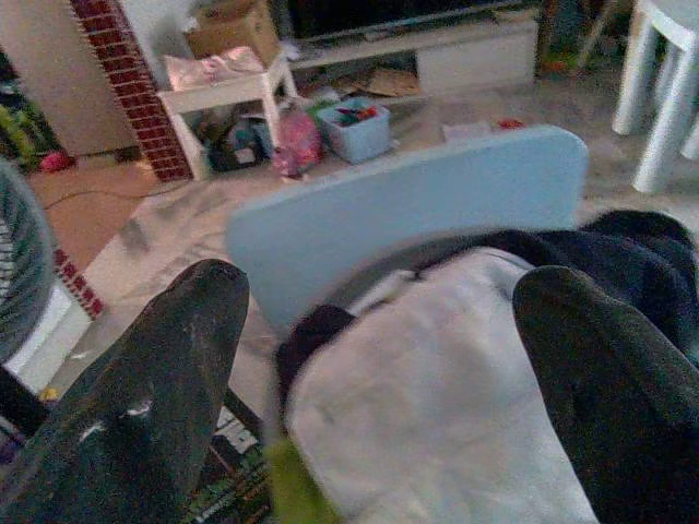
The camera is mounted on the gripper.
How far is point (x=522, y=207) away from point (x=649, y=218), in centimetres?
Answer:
16.5
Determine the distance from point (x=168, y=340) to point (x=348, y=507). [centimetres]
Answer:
15.6
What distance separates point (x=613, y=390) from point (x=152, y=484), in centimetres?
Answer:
7.0
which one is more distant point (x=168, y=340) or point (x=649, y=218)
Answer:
point (x=649, y=218)
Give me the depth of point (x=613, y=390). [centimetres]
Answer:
6.8
